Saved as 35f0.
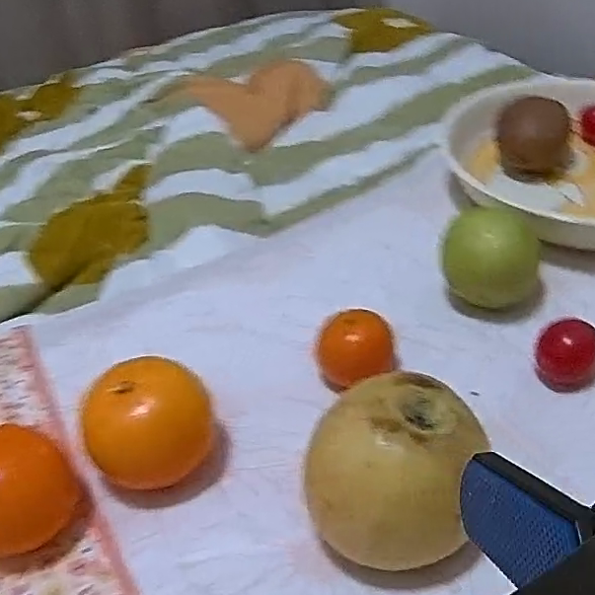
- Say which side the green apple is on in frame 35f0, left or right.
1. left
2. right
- 2
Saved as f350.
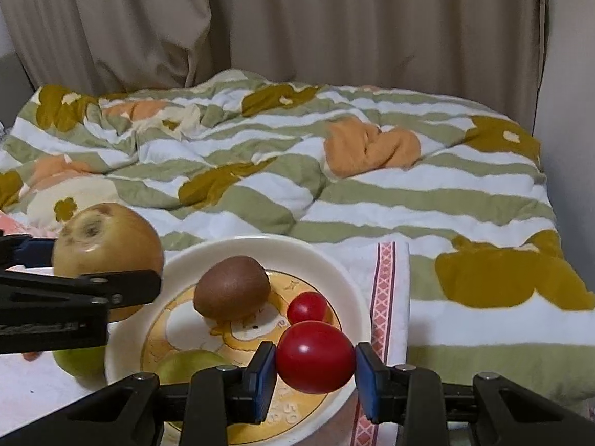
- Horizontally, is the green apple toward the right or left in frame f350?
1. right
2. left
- 2
